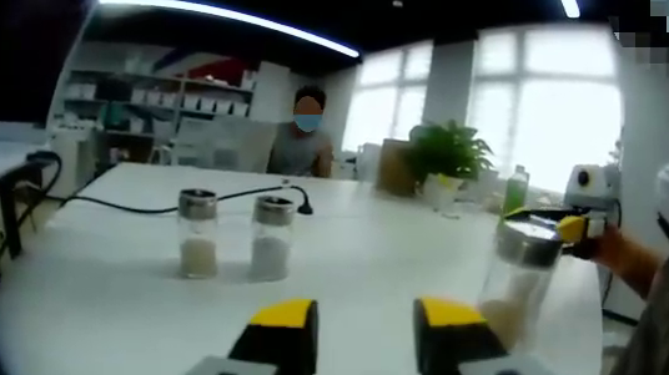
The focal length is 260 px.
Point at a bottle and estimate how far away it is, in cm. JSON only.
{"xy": [517, 186], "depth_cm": 66.6}
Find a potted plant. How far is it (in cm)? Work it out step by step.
Position in the image: (444, 157)
Endpoints: (418, 126), (465, 181)
Span in pixels = √((465 − 418)² + (181 − 126)²) = 72 px
Physical span ≈ 32.0 cm
Depth = focal length × physical span ÷ span in pixels = 260 × 32.0 ÷ 72 = 115.6 cm
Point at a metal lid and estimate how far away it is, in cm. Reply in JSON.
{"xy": [273, 211], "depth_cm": 27.1}
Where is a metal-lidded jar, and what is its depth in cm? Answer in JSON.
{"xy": [195, 202], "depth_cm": 22.2}
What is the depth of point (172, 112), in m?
3.64
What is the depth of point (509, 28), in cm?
228.5
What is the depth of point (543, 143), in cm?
207.5
